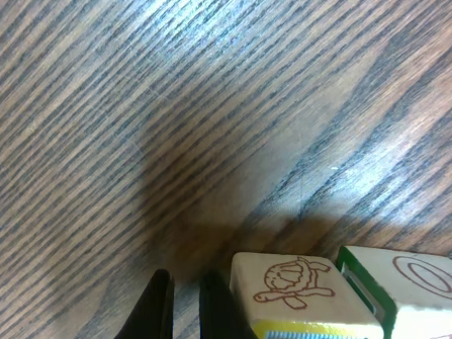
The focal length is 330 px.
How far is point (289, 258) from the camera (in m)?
0.094
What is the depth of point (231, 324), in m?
0.064
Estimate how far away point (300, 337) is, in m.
0.069
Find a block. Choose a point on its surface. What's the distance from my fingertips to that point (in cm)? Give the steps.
Where the fingertips would meet: at (180, 286), depth ≈ 9.5 cm
Block: at (308, 316), depth ≈ 7.1 cm
Forward = object depth - fingertip depth = 7.1 - 9.5 = -2.4 cm
Right of the fingertips ≈ 2.8 cm
Down from the fingertips ≈ -0.2 cm
Distance = sqrt(forward^2 + right^2 + down^2) = sqrt((-2.4)^2 + 2.8^2 + (-0.2)^2) = 3.7 cm
